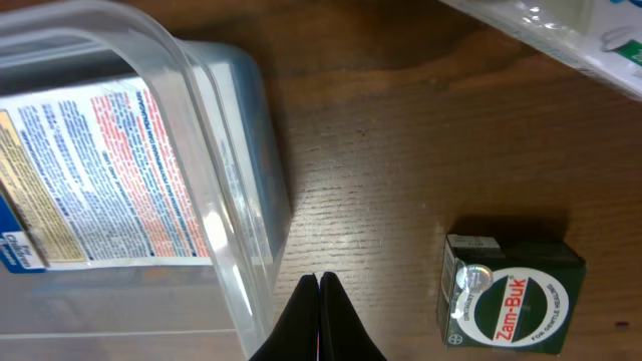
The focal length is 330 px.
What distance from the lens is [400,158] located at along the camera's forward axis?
0.17 m

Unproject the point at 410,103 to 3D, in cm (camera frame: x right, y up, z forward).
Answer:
(4.6, 3.7, 16.2)

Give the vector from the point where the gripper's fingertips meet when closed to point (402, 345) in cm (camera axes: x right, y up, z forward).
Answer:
(6.0, -8.2, 13.3)

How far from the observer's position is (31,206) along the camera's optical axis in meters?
0.21

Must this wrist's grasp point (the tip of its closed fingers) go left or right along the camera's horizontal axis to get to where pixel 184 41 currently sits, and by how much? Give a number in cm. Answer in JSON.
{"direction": "left", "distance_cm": 6.5}

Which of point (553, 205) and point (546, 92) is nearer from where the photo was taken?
point (546, 92)

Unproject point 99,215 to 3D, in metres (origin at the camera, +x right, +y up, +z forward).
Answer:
(-0.144, -0.024, 0.213)

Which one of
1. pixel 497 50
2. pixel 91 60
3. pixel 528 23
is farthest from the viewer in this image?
pixel 91 60

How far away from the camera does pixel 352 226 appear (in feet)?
0.64

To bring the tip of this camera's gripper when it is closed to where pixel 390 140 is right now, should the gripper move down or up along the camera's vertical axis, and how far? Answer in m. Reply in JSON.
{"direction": "up", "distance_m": 0.055}

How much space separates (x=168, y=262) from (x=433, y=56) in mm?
206

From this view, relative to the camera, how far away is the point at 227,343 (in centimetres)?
24.9

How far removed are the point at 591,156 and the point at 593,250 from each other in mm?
58

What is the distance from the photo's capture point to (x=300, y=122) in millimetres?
172

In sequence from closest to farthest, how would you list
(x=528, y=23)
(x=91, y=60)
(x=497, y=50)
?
(x=528, y=23) < (x=497, y=50) < (x=91, y=60)

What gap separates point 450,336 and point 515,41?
159 millimetres

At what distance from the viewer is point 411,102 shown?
0.16 meters

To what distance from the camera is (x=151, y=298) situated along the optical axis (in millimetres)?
236

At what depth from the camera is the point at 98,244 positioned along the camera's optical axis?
0.22 m

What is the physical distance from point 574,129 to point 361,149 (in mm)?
104

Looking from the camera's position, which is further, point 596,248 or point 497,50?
point 596,248

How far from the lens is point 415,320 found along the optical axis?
217 millimetres

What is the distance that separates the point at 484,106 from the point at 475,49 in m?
0.03

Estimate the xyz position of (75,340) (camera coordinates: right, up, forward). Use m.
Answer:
(-0.202, -0.135, 0.269)

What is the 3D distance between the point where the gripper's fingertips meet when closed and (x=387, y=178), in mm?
99

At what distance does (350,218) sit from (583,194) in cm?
12.3

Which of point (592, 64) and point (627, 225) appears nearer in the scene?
point (592, 64)
